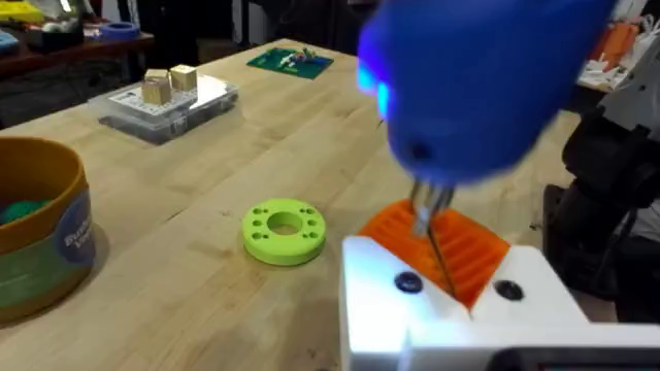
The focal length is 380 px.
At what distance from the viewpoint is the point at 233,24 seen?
8.675 feet

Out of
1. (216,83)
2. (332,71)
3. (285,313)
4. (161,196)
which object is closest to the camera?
(285,313)

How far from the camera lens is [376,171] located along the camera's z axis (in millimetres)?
557

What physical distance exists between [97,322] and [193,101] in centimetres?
38.5

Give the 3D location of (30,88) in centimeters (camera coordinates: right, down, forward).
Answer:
(-199.6, -68.1, 252.5)

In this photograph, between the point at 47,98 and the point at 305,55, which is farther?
the point at 47,98

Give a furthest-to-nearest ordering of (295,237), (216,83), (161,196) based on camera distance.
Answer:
1. (216,83)
2. (161,196)
3. (295,237)

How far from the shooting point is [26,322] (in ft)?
1.006

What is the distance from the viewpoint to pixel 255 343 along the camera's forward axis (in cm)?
31.4

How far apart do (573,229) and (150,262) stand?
0.478 metres

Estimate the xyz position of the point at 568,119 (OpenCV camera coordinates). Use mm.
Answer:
(541, -157, 839)

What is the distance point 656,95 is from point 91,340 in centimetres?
52.9

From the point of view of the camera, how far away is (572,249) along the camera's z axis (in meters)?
0.446

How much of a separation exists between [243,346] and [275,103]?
51.3 centimetres

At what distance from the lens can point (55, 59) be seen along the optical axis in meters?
1.118

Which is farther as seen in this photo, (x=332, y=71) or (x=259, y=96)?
(x=332, y=71)

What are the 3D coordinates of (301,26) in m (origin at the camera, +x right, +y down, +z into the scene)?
(-0.110, -0.711, 1.639)

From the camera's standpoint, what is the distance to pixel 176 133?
1.868 feet

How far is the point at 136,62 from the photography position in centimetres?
237.6

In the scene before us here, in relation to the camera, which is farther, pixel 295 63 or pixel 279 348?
pixel 295 63

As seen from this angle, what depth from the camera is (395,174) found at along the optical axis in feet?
1.829

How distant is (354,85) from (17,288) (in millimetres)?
720

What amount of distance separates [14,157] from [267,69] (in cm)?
60.4
